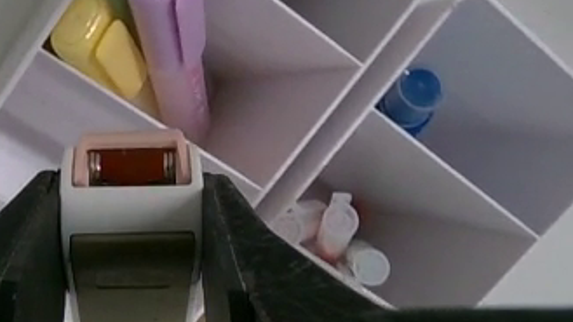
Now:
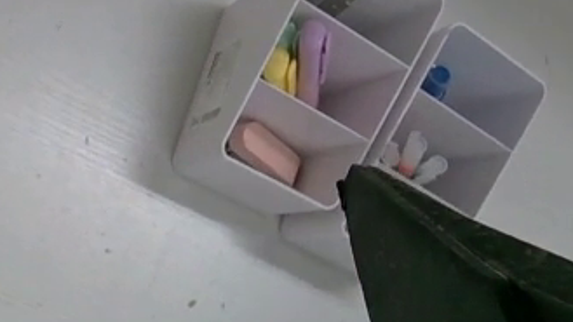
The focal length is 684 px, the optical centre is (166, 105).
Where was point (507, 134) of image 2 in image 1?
[537, 207]
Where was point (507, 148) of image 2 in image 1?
[532, 231]
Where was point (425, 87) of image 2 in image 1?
[387, 108]
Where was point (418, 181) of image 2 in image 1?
[342, 274]
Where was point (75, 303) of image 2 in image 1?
out of view
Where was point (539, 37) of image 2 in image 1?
out of view
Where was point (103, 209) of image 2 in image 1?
out of view
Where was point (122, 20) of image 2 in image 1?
out of view
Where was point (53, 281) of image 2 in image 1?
out of view
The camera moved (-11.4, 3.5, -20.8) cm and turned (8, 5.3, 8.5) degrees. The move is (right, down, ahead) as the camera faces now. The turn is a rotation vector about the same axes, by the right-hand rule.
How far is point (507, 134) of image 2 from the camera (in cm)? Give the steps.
Same point in image 1: (537, 207)
Lens distortion: small
Corrected for the turn = (537, 207) rotated by (-8, -5.3, -8.5) degrees = (484, 249)
Parallax in y = 249 - 134 = 115 px
Pixels from centre = 249 - 105 = 144 px
Depth = (focal length · move down - pixels from centre · move ahead) / parallax = (684 · 3.5 - 144 · (-20.8)) / 115 = (2394 - (-2995.2)) / 115 = 5389.2 / 115 = 46.9 cm
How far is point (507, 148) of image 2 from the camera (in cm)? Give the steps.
Same point in image 1: (532, 231)
Lens distortion: small
Corrected for the turn = (532, 231) rotated by (-8, -5.3, -8.5) degrees = (485, 274)
Parallax in y = 274 - 148 = 126 px
Pixels from centre = 274 - 105 = 169 px
Depth = (focal length · move down - pixels from centre · move ahead) / parallax = (684 · 3.5 - 169 · (-20.8)) / 126 = (2394 - (-3515.2)) / 126 = 5909.2 / 126 = 46.9 cm
